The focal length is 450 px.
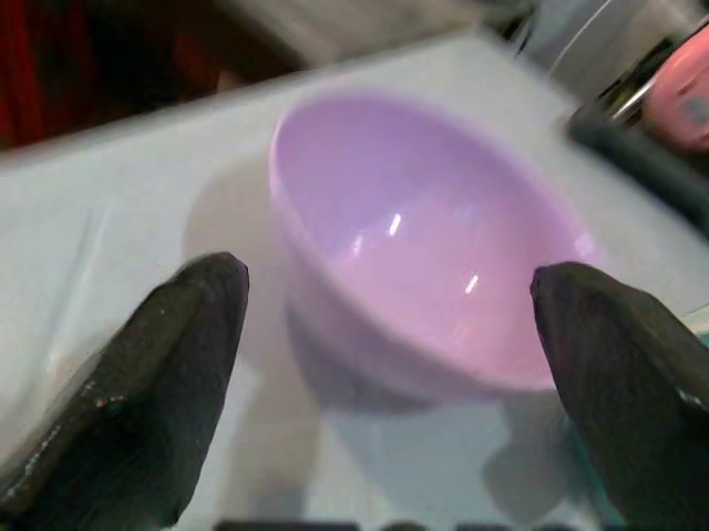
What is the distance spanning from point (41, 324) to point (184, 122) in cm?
13.0

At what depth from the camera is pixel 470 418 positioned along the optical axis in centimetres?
19.4

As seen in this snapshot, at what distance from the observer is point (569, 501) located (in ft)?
0.62

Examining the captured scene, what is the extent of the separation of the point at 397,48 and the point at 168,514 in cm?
42.1

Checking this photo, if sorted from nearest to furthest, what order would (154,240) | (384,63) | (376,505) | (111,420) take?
(111,420) → (376,505) → (154,240) → (384,63)

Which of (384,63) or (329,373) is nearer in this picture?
(329,373)

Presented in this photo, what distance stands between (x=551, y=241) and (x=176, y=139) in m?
0.19

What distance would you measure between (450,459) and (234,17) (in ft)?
1.21

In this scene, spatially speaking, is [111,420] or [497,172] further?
[497,172]

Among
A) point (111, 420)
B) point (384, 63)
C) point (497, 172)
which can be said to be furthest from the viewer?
point (384, 63)

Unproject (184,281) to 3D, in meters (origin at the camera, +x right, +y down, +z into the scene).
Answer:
(-0.030, 0.004, 0.080)

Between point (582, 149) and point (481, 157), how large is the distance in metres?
0.32

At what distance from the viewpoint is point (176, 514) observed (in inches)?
2.74

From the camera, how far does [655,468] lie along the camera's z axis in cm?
6.3

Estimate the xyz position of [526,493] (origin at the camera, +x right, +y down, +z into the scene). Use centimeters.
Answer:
(7.0, 9.6, 18.4)

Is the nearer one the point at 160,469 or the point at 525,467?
the point at 160,469

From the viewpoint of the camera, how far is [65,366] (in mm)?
140

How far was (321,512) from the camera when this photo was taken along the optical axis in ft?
0.48

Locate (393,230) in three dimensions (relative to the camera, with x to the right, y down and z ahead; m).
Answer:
(0.019, -0.014, 0.221)

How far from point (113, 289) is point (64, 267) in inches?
0.72

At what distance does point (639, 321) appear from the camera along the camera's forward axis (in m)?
0.07

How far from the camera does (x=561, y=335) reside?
9.0cm

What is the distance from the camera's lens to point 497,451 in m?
0.19
